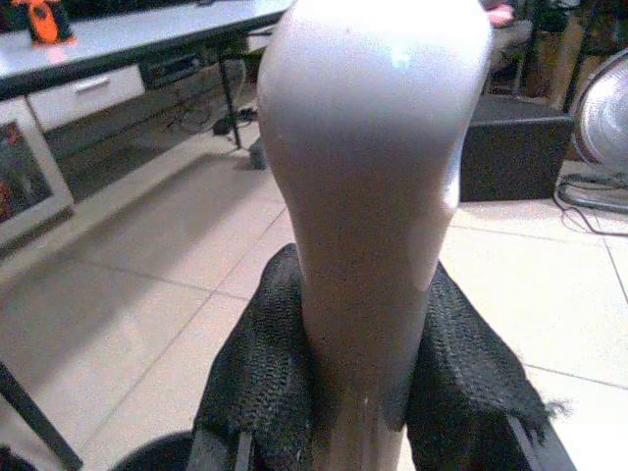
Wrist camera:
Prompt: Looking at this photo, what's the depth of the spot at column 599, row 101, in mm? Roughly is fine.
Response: 1168

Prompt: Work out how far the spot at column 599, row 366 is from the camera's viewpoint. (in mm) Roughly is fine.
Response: 813

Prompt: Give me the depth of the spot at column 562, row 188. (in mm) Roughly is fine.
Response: 1314

